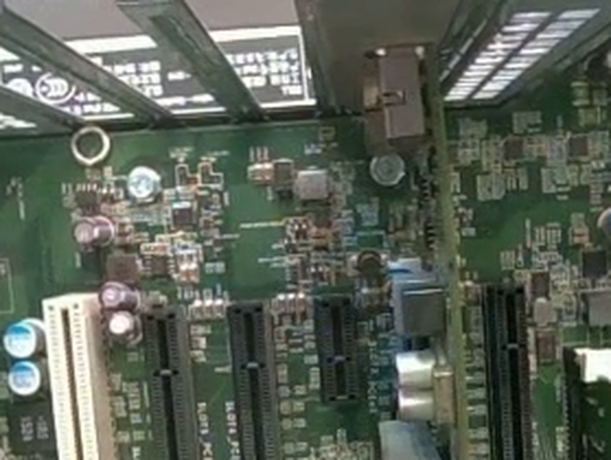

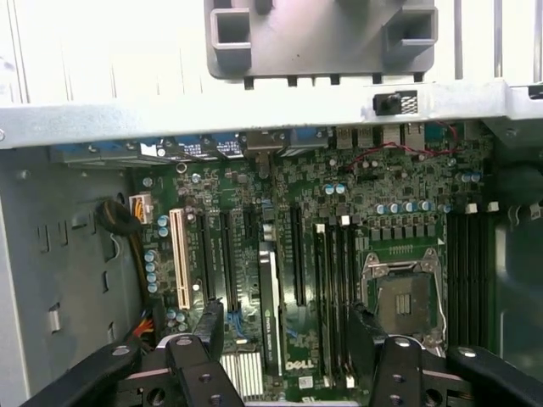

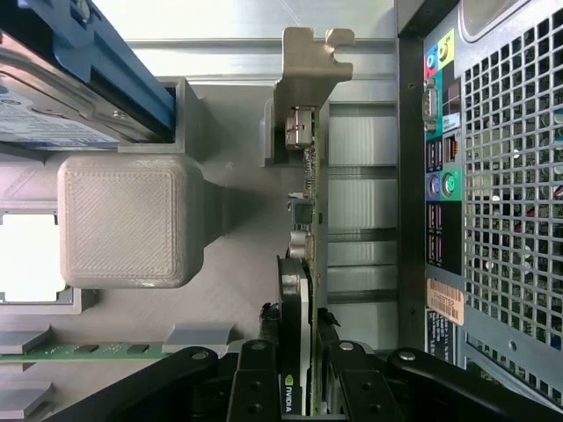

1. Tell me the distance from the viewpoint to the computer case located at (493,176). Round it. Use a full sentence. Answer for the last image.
The camera depth at the computer case located at (493,176) is 0.14 m.
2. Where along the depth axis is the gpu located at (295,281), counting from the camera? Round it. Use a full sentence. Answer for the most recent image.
By my estimate, the gpu located at (295,281) is 0.14 m from the camera.
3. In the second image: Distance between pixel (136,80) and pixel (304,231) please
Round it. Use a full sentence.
The distance separating pixel (136,80) and pixel (304,231) is roughly 0.20 m.
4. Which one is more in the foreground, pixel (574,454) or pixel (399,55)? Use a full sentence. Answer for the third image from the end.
Weighing pixel (574,454) against pixel (399,55) for camera distance, the nearer is pixel (399,55).
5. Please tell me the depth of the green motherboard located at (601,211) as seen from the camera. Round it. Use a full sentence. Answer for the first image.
In camera coordinates, the green motherboard located at (601,211) has a depth of 0.21 m.
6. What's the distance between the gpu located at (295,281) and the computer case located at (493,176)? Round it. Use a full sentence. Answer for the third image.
Between the gpu located at (295,281) and the computer case located at (493,176), the distance is 0.09 m.
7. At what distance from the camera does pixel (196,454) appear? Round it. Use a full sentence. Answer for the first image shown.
Pixel (196,454) has a depth from the camera of 0.21 m.
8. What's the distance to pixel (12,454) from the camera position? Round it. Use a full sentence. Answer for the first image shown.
Seen from the camera, pixel (12,454) lies at a depth of 0.21 m.
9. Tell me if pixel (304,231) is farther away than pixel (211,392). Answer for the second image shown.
yes
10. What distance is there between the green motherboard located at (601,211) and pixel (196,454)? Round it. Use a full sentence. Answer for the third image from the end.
The distance of the green motherboard located at (601,211) from pixel (196,454) is about 0.12 m.
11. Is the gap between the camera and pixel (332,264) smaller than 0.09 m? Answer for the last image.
no
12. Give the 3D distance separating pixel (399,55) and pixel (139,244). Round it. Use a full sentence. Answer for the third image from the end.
Pixel (399,55) and pixel (139,244) are 0.10 m apart.
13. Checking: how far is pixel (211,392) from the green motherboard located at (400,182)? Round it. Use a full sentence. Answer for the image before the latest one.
The distance of pixel (211,392) from the green motherboard located at (400,182) is about 0.27 m.
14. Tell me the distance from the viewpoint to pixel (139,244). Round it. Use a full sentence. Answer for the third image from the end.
Along the camera's viewing axis, pixel (139,244) is 0.21 m out.
